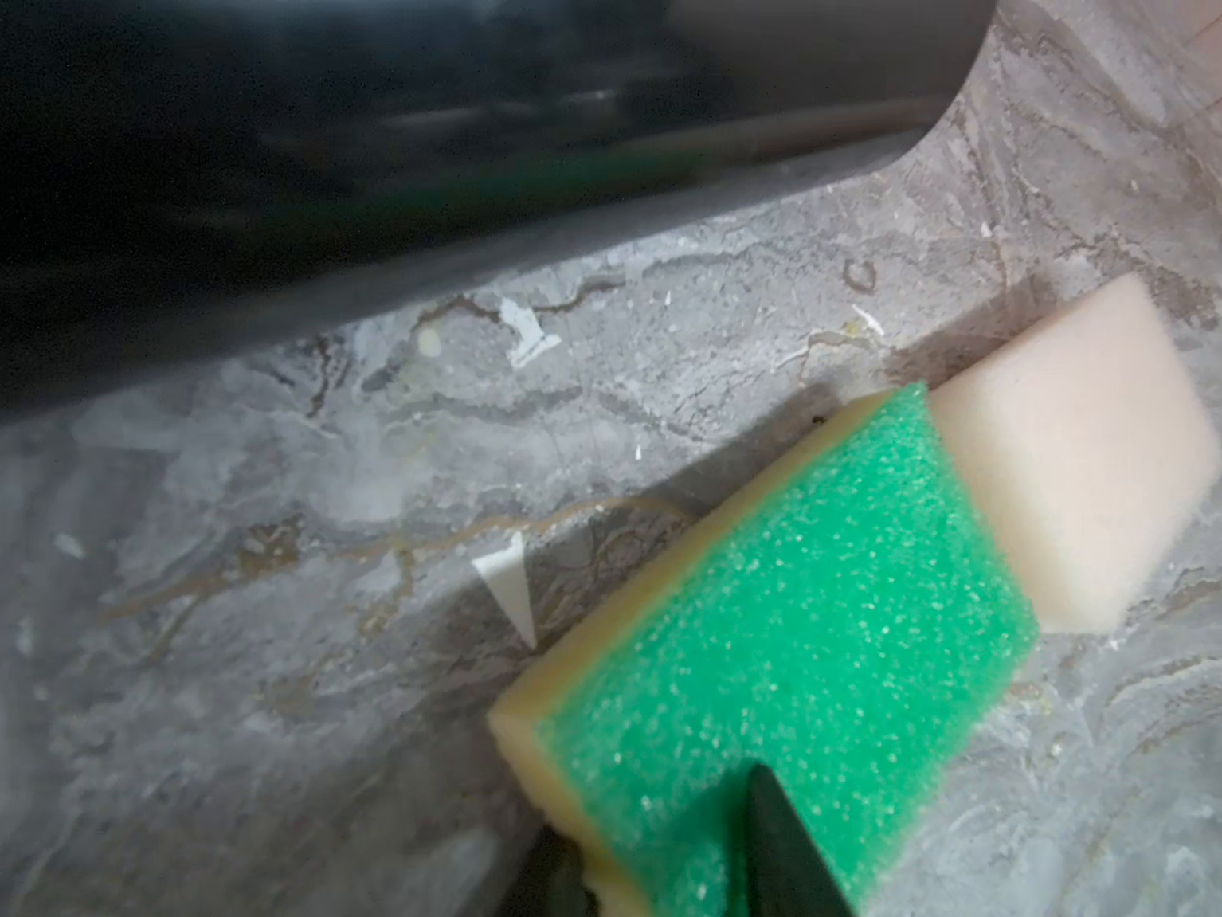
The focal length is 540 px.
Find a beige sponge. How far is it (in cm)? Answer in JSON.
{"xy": [1076, 464], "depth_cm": 14.4}
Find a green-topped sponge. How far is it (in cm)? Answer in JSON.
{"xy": [789, 622], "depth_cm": 9.8}
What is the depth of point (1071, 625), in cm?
14.0
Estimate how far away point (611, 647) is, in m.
0.085
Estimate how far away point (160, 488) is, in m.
0.081
